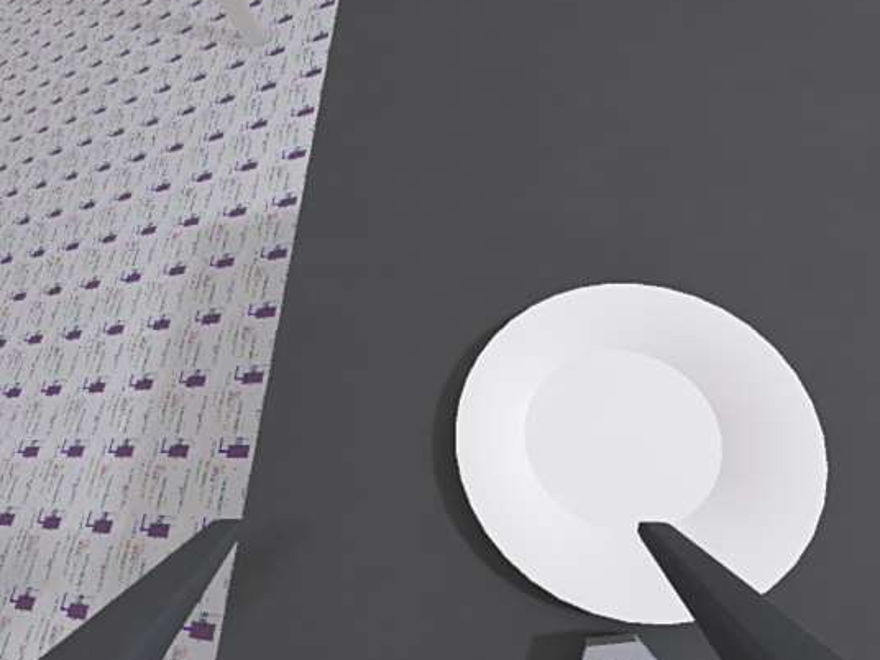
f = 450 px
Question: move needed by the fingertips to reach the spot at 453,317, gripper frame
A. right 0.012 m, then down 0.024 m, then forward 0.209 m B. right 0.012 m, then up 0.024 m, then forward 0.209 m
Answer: B

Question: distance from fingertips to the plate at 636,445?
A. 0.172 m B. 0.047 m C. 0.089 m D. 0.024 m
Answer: A

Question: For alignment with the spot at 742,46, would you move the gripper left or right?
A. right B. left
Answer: A

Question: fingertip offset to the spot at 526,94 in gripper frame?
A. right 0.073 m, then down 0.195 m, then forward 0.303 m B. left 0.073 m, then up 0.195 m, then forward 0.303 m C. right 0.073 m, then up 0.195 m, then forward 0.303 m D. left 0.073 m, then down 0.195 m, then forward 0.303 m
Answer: C

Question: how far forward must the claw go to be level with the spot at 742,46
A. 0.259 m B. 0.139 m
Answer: A

